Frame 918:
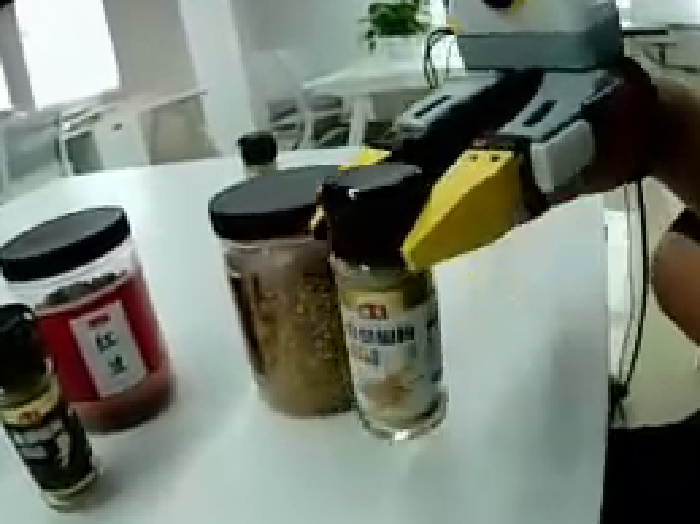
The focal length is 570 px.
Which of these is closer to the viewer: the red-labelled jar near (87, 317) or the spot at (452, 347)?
Pretty sure it's the red-labelled jar near (87, 317).
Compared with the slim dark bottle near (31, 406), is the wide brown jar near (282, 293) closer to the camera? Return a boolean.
false
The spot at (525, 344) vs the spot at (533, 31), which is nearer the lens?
The spot at (533, 31) is in front.
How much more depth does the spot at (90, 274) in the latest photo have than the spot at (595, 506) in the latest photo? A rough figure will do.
7 cm, approximately.
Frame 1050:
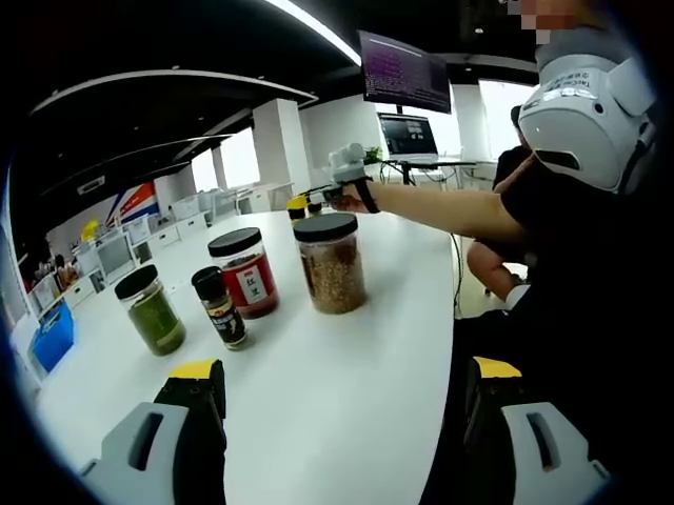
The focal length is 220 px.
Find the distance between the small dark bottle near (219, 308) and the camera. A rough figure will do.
22 cm or so.
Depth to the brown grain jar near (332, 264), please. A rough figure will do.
Looks like 27 cm.
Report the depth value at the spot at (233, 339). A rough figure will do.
Close to 24 cm.
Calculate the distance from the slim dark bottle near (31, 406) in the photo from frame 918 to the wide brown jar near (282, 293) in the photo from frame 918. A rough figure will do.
Approximately 14 cm.
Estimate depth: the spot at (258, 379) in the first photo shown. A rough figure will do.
Maybe 32 cm.
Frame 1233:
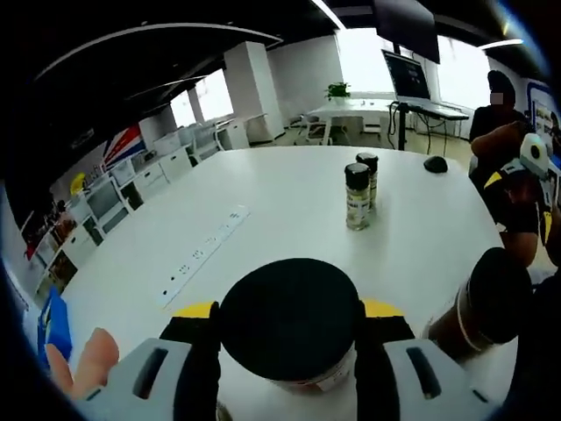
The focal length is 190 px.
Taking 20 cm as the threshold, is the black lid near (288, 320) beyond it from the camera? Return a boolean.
false
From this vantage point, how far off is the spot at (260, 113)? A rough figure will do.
Looks like 353 cm.
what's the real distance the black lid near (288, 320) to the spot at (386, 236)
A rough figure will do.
It's about 25 cm.
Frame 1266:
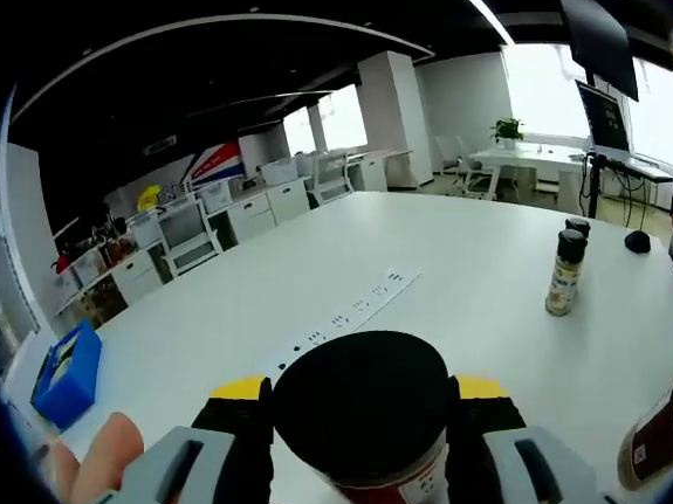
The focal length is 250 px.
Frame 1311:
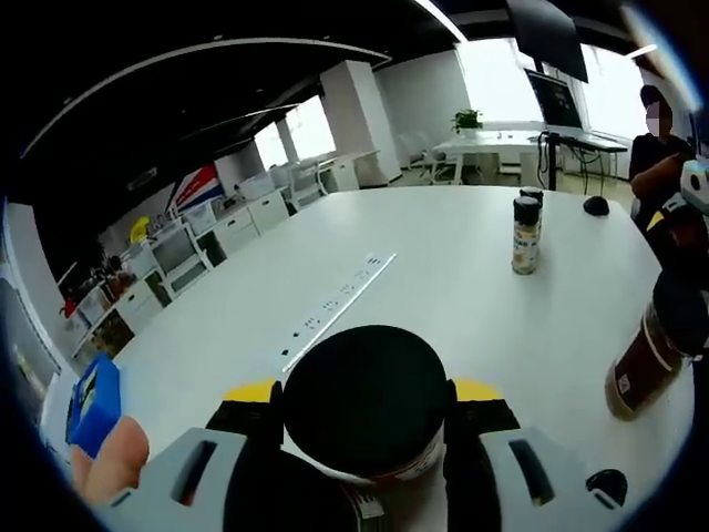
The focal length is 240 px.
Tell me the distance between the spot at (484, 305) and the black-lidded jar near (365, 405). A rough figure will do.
approx 24 cm
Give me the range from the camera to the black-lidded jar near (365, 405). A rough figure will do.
9 cm or so.
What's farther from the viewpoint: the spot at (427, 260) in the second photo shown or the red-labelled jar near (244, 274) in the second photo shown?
The spot at (427, 260) in the second photo shown is deeper.
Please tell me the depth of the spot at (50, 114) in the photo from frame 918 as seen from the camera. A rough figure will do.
It's about 257 cm away.
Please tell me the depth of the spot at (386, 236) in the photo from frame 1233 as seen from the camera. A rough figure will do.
Somewhere near 28 cm.
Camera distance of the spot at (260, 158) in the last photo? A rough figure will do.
About 603 cm from the camera.
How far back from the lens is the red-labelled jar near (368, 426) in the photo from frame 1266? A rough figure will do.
Approximately 8 cm.
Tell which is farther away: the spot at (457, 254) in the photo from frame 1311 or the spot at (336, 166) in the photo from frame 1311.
Looks like the spot at (336, 166) in the photo from frame 1311.
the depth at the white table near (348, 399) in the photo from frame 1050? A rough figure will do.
I'd estimate 18 cm.
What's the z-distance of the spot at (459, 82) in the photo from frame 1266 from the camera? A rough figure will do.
Maybe 341 cm.
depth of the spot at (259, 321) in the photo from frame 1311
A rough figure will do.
Roughly 38 cm.
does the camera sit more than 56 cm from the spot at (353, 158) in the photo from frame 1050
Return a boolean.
false
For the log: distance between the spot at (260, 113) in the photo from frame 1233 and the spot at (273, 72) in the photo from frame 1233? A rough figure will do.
I'd say 174 cm.
